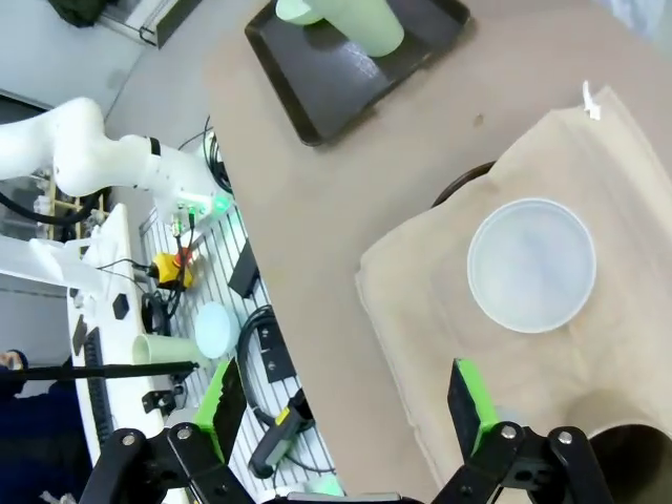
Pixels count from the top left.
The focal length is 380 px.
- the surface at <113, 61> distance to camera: 317.2 cm
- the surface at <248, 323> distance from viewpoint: 71.6 cm
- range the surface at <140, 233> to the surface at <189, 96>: 186.2 cm
